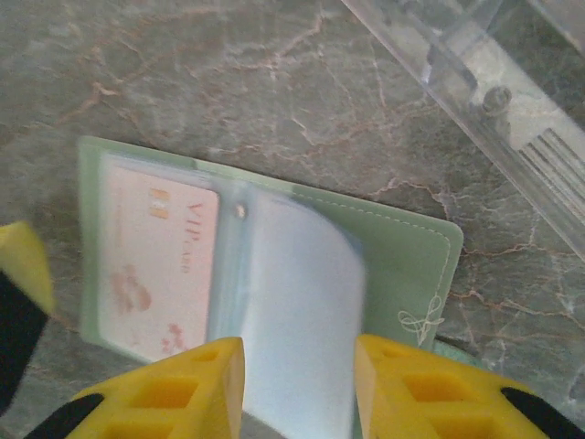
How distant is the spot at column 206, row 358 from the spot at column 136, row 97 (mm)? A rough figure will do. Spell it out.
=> One hundred twenty millimetres.
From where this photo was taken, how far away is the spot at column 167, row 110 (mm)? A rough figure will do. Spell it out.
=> One hundred forty-seven millimetres.
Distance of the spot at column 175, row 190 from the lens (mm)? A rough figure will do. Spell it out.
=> One hundred forty millimetres.
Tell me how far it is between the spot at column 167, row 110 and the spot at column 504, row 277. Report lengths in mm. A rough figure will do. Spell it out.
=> One hundred thirty-nine millimetres.
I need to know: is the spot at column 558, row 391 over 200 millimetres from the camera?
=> No.
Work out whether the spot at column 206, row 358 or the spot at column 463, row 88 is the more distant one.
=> The spot at column 463, row 88.
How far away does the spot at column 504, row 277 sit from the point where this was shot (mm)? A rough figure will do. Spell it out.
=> One hundred eleven millimetres.
